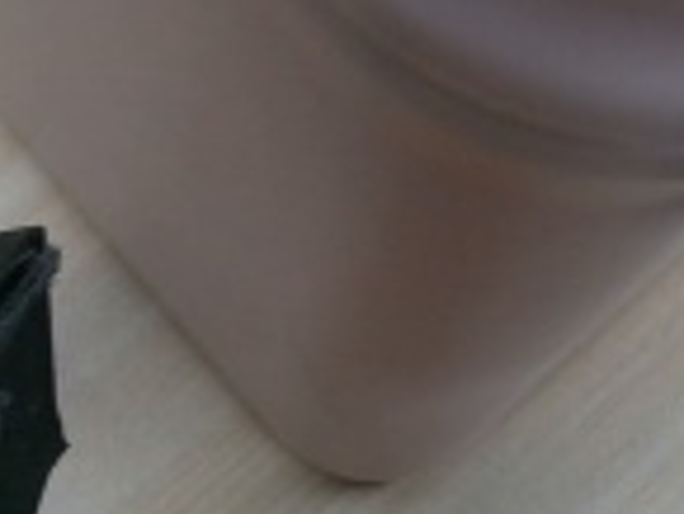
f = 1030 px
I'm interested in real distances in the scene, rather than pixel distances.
**Question:** Measure the straight-line distance from the spot at pixel (247, 252) to the spot at pixel (667, 68).
**Answer:** 7.2 cm

**Question:** Quick one: depth of the spot at pixel (422, 242)?
**Answer:** 10.0 cm

**Question:** Determine whether the spot at pixel (441, 318) is located at a distance greater than 8 cm from the camera.
**Answer:** yes

**Question:** At what distance from the camera does the spot at pixel (667, 68) appear?
**Answer:** 7.2 cm

**Question:** If I'm looking through this camera, how far away is the spot at pixel (393, 247)?
**Answer:** 10.3 cm

